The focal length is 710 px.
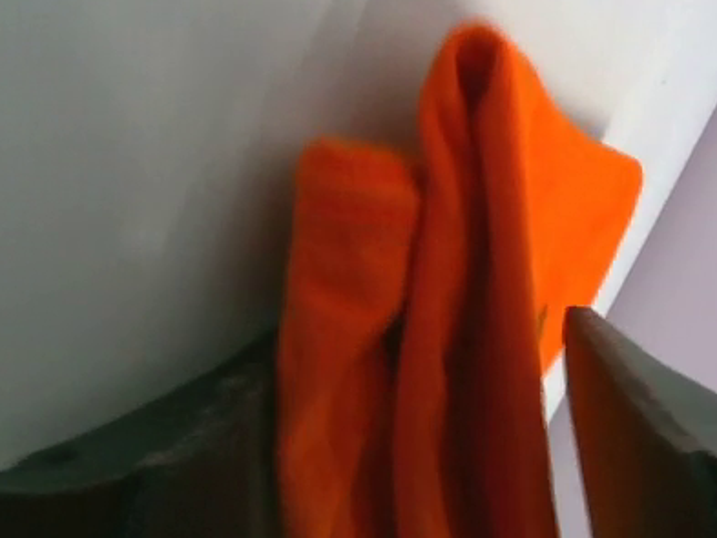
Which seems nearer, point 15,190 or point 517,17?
point 15,190

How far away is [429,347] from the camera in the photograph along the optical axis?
115 millimetres

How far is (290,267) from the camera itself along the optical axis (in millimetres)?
117

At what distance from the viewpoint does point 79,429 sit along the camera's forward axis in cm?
10.9

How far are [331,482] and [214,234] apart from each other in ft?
0.14

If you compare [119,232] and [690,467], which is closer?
[690,467]

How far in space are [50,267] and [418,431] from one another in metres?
0.06

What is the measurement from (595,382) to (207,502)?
0.06 meters

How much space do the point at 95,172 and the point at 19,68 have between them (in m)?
0.02

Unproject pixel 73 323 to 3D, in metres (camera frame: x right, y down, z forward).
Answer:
(-0.037, 0.007, 0.098)

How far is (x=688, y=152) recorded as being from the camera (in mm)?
581

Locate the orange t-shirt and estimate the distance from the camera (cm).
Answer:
(457,341), 12.0 cm

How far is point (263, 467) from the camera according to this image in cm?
10.8

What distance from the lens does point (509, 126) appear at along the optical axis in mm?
117

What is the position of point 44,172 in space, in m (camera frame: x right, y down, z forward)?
(-0.034, -0.011, 0.083)

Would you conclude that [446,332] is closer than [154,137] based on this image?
No

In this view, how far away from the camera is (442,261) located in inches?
4.53

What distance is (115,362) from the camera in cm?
10.9
